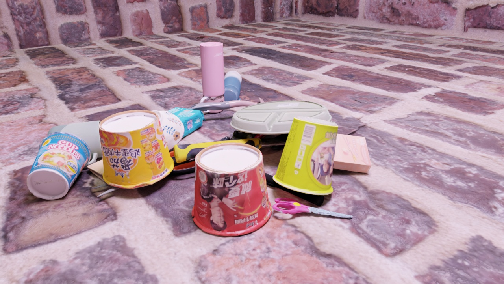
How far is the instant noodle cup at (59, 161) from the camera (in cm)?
69.4
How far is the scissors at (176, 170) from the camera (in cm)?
74.2
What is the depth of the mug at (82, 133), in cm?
79.6
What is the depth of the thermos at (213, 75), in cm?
104.2
